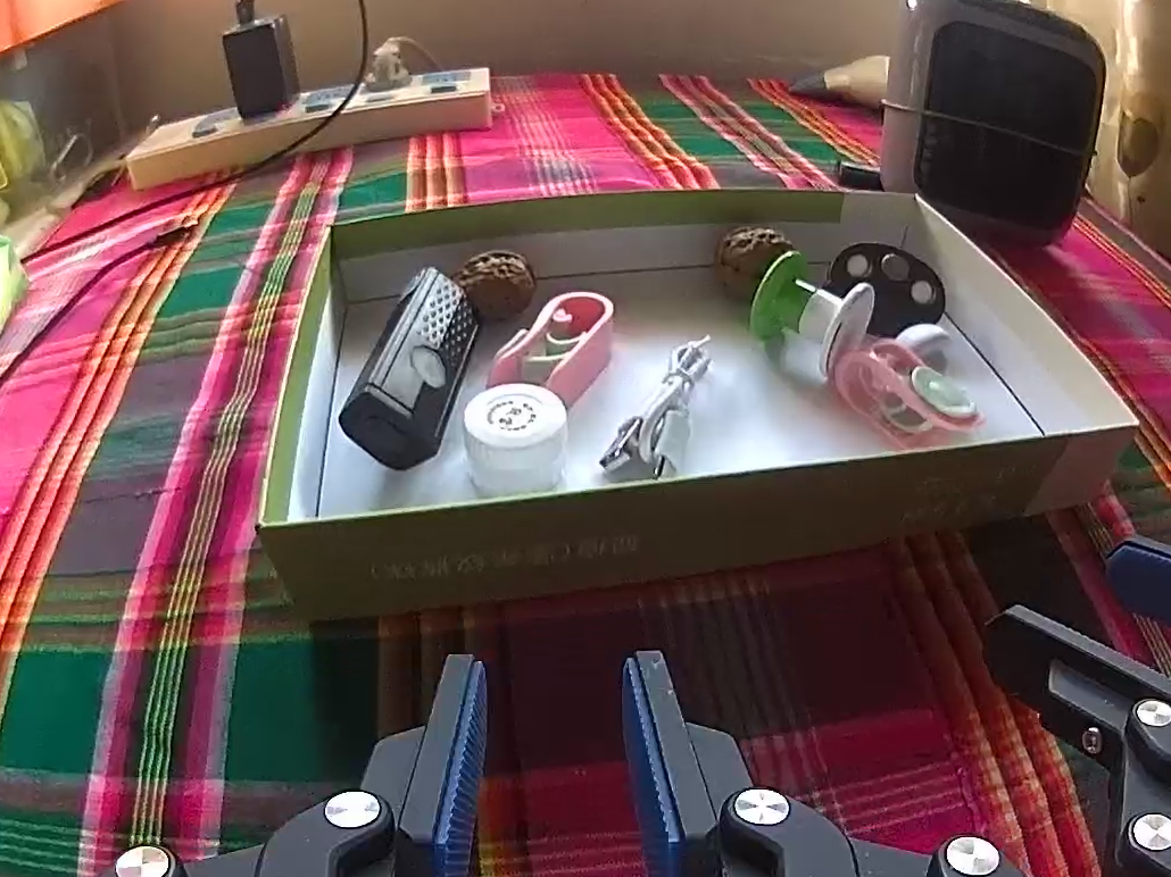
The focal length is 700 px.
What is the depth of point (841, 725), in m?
0.14
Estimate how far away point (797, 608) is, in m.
0.16
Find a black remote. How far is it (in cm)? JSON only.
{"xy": [409, 366], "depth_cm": 18.5}
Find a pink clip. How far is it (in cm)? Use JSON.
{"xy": [557, 337], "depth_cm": 21.7}
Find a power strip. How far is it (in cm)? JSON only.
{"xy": [308, 113], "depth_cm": 38.1}
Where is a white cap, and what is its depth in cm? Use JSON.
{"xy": [514, 434], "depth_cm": 17.4}
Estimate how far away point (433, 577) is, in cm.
15.2
